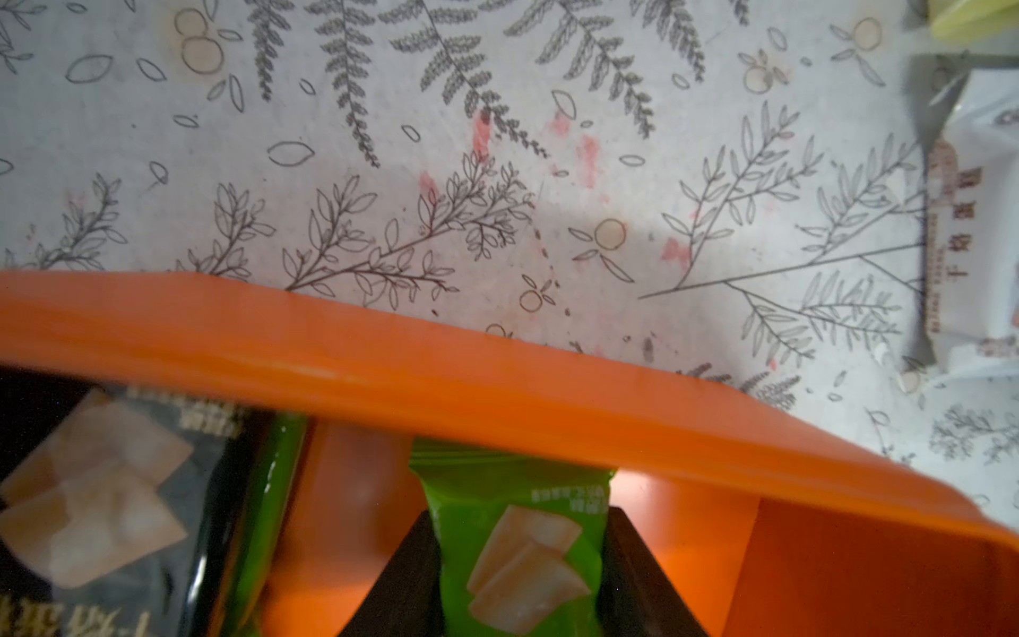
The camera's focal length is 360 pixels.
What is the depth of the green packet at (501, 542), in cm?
8.1
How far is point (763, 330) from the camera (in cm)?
10.3
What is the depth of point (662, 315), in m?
0.10
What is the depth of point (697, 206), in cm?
9.7
